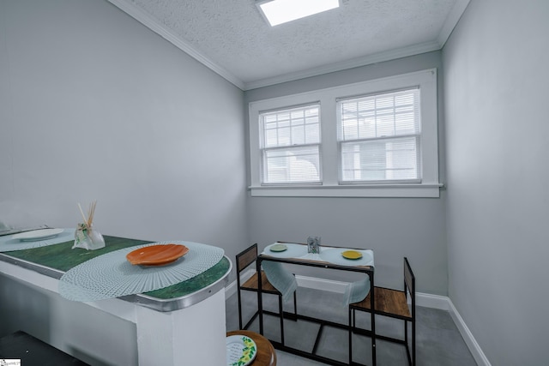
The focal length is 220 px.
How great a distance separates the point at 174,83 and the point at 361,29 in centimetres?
184

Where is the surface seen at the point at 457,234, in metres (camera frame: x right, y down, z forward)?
(1.69, 0.48, 2.07)

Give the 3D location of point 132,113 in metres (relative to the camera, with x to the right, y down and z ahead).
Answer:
(-1.12, -0.55, 1.76)

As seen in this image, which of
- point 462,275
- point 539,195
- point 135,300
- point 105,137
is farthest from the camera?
point 462,275

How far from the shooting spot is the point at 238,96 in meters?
3.14

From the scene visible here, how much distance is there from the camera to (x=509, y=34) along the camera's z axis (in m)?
1.24

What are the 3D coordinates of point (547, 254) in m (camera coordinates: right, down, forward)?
(1.23, 0.32, 1.01)

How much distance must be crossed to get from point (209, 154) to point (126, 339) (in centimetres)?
212

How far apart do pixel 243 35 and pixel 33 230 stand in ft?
7.03

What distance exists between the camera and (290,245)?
2.21 meters

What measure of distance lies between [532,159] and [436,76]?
5.45 ft

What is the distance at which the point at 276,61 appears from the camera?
8.60 feet

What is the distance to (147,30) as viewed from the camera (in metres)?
1.91

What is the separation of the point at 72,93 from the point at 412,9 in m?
2.62

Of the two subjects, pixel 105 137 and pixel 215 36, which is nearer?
pixel 105 137

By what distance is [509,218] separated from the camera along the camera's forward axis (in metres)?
1.28

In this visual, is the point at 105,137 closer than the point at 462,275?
Yes

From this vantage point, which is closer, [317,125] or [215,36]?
[215,36]

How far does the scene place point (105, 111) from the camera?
5.21 feet

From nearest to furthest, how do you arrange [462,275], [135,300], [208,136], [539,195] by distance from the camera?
[135,300]
[539,195]
[462,275]
[208,136]

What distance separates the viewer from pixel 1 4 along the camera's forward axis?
1144 millimetres

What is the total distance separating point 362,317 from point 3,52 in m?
3.27

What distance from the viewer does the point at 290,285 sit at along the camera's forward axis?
2.08 m
